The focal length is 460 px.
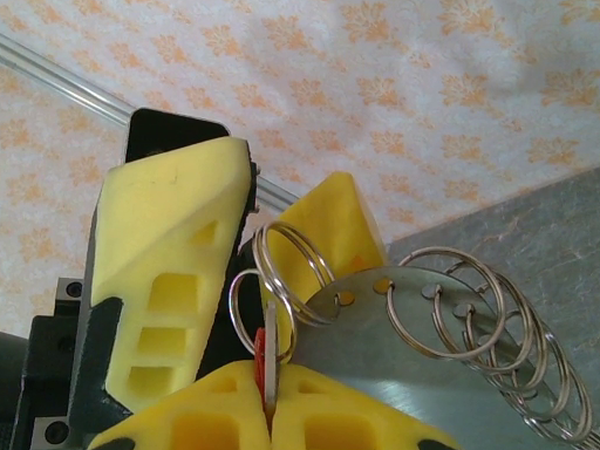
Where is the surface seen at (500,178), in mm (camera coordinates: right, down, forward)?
(250, -58, 583)

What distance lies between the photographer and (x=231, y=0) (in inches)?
18.97

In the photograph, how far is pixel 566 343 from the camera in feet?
1.392

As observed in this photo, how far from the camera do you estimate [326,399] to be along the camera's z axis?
0.076 metres

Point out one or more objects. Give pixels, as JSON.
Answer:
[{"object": "key", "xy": [261, 353]}, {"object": "keyring", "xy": [417, 348]}]

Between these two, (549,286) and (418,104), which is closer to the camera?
(549,286)

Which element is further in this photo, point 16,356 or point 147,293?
point 16,356

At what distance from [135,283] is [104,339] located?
0.048 feet

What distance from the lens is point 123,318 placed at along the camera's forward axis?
0.089 meters

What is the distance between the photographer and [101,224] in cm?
9.2

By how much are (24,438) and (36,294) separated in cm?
63.9

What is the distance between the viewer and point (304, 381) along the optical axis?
83 mm

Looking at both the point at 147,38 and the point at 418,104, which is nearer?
the point at 418,104

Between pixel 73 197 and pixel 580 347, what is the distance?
703 millimetres

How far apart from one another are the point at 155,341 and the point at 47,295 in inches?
27.02

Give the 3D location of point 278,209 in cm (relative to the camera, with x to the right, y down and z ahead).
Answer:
(-4.1, -2.9, 84.1)

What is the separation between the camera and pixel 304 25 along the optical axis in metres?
0.477

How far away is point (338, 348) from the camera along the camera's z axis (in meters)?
0.119
